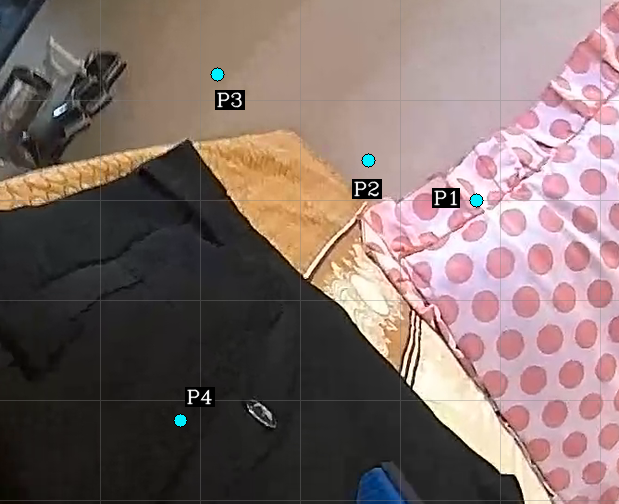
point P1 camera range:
56.7 cm
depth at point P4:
15.6 cm
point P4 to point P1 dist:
47.2 cm
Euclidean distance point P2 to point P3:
20.9 cm
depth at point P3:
67.4 cm
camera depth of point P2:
66.0 cm
